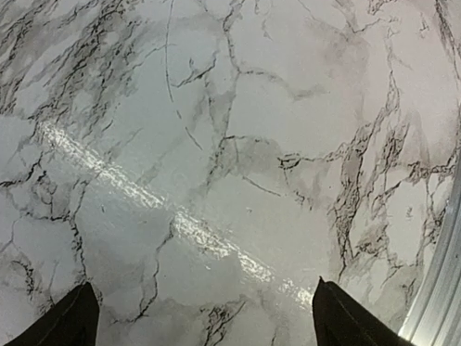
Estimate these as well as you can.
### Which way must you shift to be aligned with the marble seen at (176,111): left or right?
Left

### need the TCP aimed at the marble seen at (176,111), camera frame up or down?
Up

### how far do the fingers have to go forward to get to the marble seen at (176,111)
Roughly 9 centimetres

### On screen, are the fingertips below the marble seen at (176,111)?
Yes

